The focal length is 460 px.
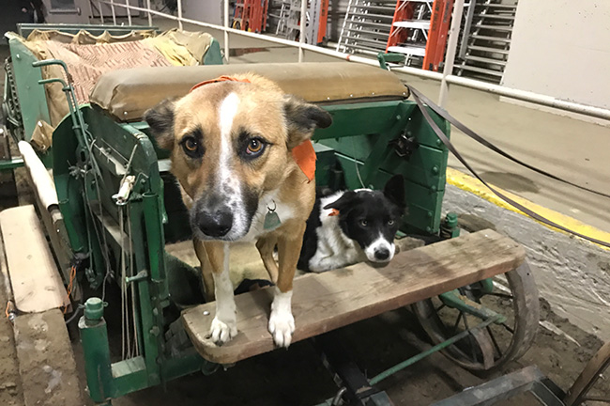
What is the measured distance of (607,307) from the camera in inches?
94.6

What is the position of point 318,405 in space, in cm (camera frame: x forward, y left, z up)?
(162, -5, -71)

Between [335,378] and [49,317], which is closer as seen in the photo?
[335,378]

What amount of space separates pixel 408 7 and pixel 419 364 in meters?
6.33

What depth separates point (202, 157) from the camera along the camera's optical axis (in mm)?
1196

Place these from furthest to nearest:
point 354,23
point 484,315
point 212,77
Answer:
1. point 354,23
2. point 484,315
3. point 212,77

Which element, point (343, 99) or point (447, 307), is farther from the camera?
point (447, 307)

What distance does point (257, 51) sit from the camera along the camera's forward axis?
7824 mm

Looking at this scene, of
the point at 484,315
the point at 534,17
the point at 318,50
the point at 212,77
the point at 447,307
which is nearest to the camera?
the point at 212,77

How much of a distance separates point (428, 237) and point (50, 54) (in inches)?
119

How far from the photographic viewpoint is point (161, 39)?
4250 millimetres

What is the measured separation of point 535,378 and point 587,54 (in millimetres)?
3956

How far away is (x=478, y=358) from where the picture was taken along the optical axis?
2.31 meters

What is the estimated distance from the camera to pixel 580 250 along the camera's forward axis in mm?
2445

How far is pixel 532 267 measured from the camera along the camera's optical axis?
104 inches

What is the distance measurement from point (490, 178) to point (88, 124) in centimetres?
259

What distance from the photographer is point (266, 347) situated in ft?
4.63

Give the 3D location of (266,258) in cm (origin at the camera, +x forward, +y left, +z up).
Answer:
(178, 15, -22)

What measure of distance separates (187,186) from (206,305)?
0.45 m

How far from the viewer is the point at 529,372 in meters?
1.79

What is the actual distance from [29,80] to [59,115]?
0.29 metres

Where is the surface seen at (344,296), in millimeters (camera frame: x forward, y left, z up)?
(1614, -139, -325)

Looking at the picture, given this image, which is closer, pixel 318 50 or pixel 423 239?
pixel 423 239
